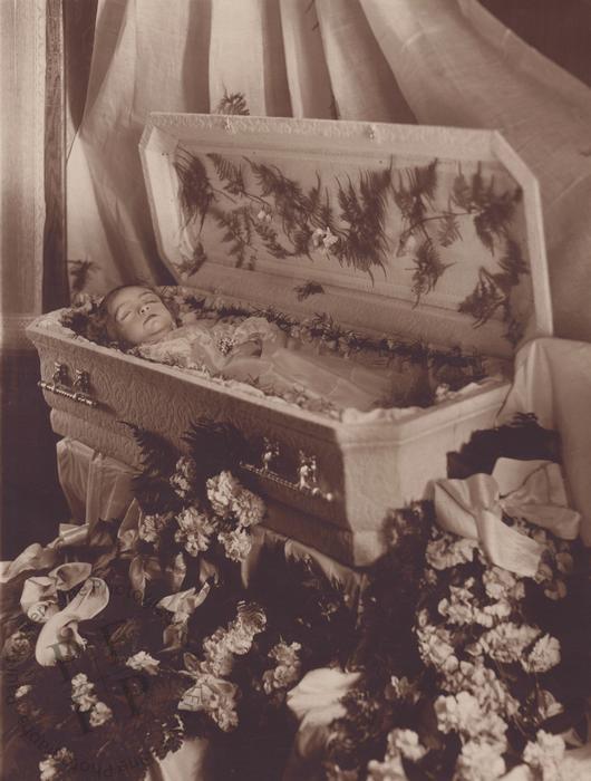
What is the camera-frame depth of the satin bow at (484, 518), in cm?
174.5
